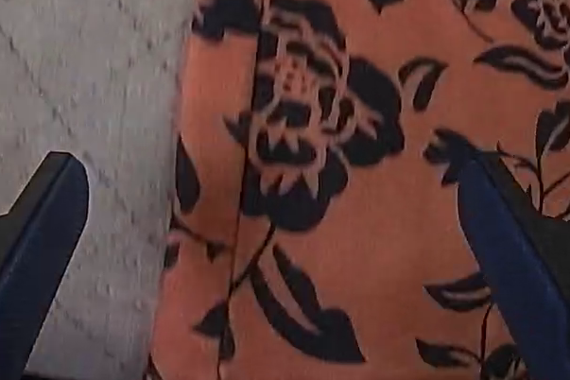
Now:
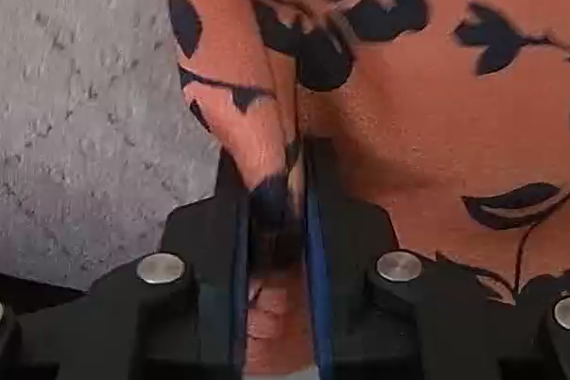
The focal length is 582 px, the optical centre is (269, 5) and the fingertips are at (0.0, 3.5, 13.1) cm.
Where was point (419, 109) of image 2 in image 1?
[400, 217]
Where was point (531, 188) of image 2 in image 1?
[487, 272]
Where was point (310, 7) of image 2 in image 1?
[315, 141]
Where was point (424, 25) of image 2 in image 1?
[401, 150]
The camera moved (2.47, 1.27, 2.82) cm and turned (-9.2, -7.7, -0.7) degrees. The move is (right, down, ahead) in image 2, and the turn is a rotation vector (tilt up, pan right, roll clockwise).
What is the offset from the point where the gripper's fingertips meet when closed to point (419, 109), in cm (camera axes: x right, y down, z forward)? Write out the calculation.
Same point in image 1: (400, 217)
Lens distortion: too large to triangulate
Depth by eye: about 13.9 cm
Right of the camera: about 3.7 cm
Down from the camera: about 2.6 cm
Offset = (right, down, depth) - fingertips = (3.7, 2.6, 13.9) - (0.0, 3.5, 13.1) = (3.7, -0.9, 0.8) cm
If I closed now, would that point be between the fingertips? maybe
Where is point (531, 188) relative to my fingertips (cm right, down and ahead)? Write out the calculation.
Same point in image 1: (487, 272)
Lens distortion: too large to triangulate
Depth by eye: about 14.4 cm
Right of the camera: about 7.3 cm
Down from the camera: about 5.1 cm
Offset = (right, down, depth) - fingertips = (7.3, 5.1, 14.4) - (0.0, 3.5, 13.1) = (7.3, 1.6, 1.3) cm
If I closed now, would that point be between the fingertips? no
